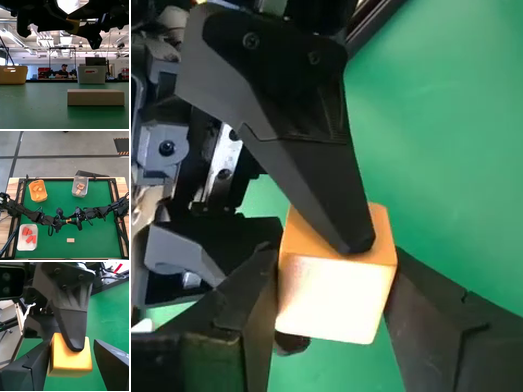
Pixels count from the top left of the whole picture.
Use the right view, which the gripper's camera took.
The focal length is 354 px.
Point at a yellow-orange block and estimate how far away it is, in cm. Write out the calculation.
Position in the image: (334, 289)
Edge pixels: (278, 268), (394, 274)
Apparent size = √((394 - 278)² + (274 - 268)²) = 116 px
Real size ≈ 3.0 cm
Depth = focal length · real size / apparent size = 354 · 3.0 / 116 = 9.2 cm
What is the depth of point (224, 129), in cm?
14.4
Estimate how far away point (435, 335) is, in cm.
6.9
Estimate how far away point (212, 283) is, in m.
0.14
